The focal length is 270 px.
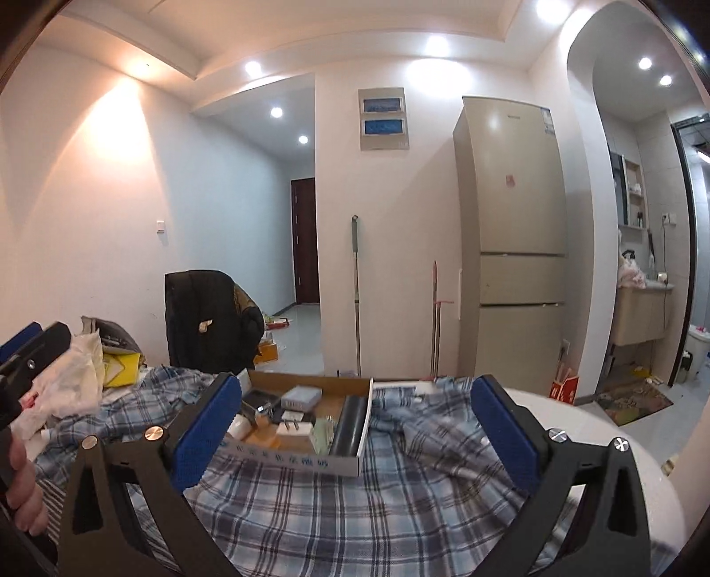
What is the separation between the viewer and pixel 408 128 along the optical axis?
1538 mm

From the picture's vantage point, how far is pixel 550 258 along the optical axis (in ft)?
3.553

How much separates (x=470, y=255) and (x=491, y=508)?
1.372 metres

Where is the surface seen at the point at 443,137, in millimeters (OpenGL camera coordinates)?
(591, 1045, -1510)

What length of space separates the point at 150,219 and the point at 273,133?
200.6 centimetres

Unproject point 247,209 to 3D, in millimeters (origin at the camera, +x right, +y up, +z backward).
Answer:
(-1318, 1080, -3081)

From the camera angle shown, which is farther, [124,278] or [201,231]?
[201,231]

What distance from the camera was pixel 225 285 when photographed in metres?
1.480

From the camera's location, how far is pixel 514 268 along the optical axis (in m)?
1.138

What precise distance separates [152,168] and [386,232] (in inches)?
73.49

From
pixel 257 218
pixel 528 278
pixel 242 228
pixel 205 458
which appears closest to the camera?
pixel 205 458

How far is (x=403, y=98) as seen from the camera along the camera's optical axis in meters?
1.491

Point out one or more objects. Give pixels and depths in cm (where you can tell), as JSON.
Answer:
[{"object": "box", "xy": [305, 461], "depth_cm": 27.7}, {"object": "white tabletop", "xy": [655, 481]}]

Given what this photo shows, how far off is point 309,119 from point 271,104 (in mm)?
564

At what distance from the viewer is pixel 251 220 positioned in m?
3.193

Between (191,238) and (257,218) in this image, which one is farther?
(257,218)

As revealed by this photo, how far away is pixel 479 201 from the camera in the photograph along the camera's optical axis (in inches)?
44.04

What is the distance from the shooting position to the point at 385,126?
1558 mm
